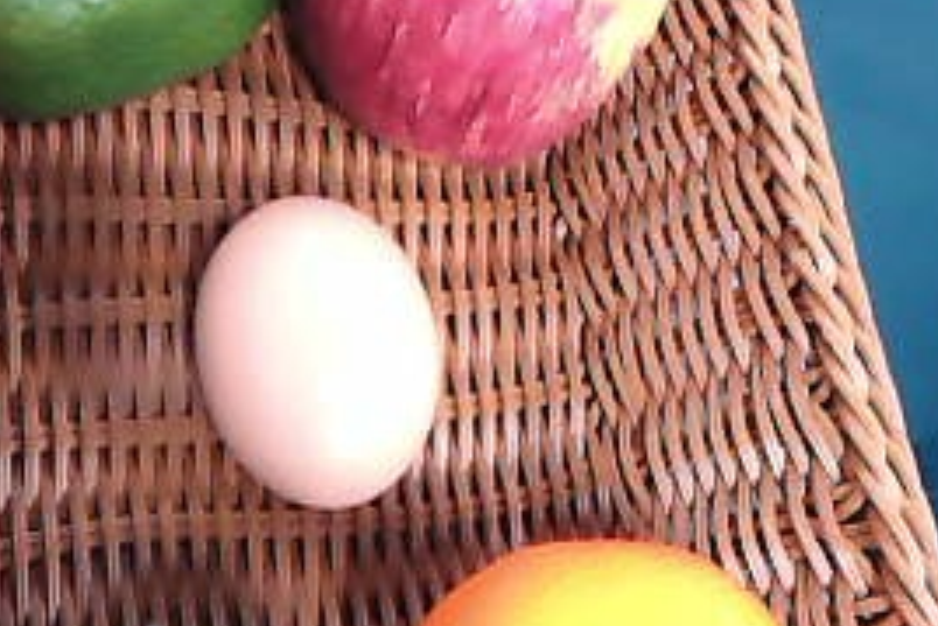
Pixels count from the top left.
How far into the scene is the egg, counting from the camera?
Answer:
277 millimetres
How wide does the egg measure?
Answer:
43 millimetres
